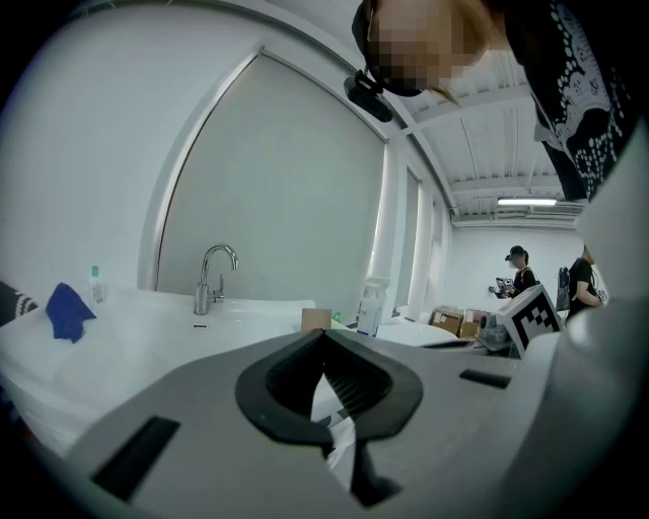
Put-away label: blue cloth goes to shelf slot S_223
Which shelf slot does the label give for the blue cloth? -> The label gives shelf slot S_223 for the blue cloth.
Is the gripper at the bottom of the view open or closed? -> Open
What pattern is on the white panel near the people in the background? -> A black and white checkered pattern
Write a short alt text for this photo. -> A wide-angle gripper view of a bright white room with a chrome faucet, a blue cloth and people working nearby.
Which of the faucet located at x=201, y=298 and the spot at pixel x=270, y=121 is the camera farther from? -> It's the spot at pixel x=270, y=121.
